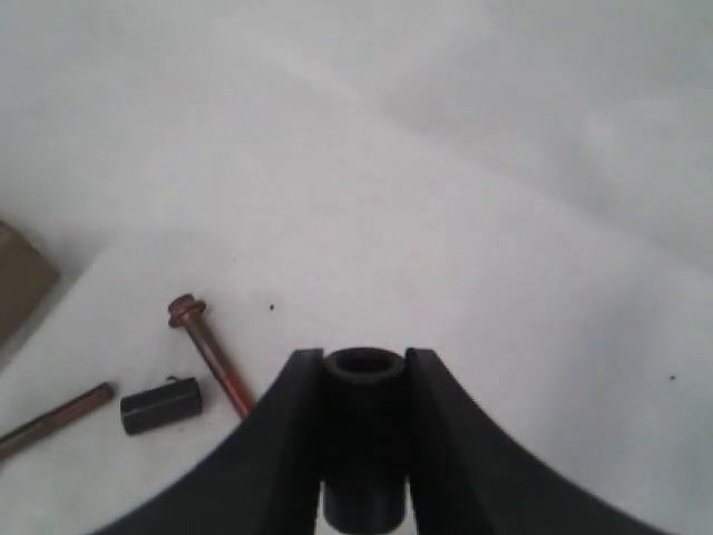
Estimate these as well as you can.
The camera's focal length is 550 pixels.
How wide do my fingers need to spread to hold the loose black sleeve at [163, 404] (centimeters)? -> Approx. 1.7cm.
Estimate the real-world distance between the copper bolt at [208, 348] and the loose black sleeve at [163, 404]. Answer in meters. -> Approx. 0.032m.
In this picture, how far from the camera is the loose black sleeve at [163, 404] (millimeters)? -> Approx. 253mm.
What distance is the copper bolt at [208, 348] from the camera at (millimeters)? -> Approx. 269mm.
